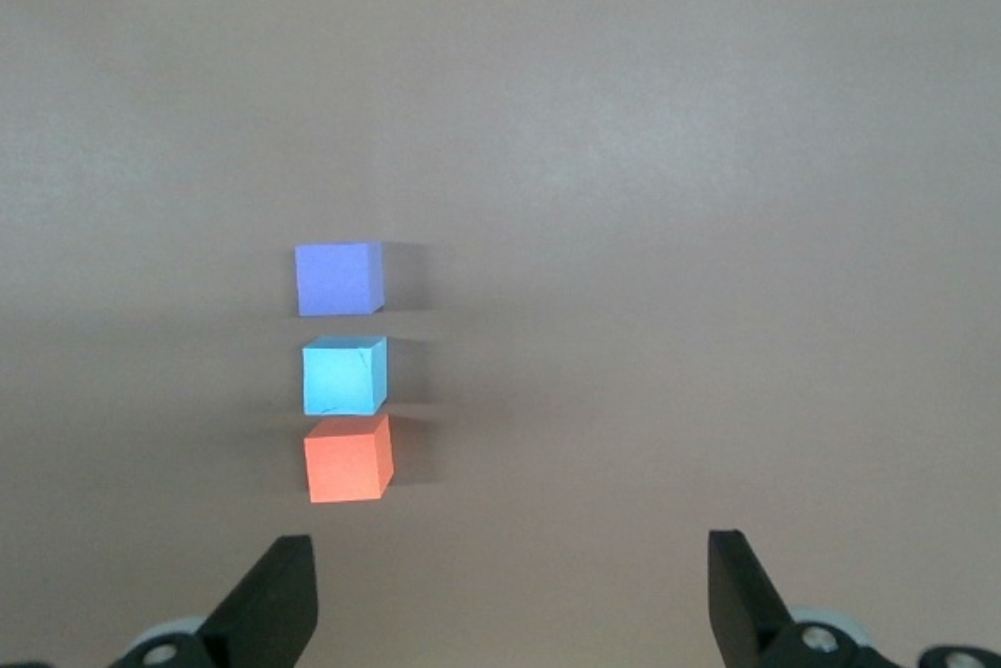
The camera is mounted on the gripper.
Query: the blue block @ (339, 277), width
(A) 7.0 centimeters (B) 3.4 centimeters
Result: (A)
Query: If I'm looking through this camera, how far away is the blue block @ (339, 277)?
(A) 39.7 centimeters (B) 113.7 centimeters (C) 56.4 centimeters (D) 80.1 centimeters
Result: (C)
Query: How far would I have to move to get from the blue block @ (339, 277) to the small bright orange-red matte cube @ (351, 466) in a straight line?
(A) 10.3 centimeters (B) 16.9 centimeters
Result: (B)
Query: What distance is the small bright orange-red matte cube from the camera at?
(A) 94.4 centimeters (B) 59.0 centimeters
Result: (B)
